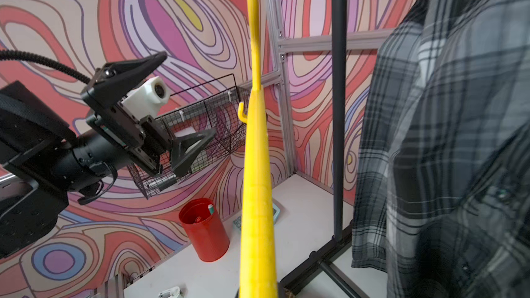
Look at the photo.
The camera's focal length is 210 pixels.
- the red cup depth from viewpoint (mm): 583
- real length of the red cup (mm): 184
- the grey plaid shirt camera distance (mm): 222
